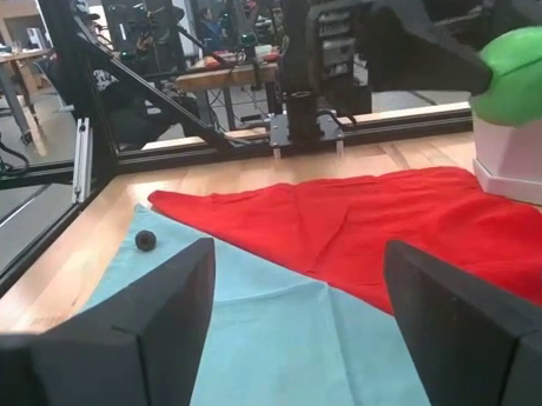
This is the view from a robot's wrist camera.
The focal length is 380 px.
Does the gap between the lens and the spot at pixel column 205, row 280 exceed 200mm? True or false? False
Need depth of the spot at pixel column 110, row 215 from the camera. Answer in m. It's about 0.545m away.
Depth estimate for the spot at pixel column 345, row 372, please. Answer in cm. About 25.4cm from the camera.
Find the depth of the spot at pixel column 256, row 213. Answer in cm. Its depth is about 47.0cm.
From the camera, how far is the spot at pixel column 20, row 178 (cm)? Roughly 71.3cm from the viewpoint.
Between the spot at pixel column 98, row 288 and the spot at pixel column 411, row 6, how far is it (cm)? That's roughly 36.2cm.
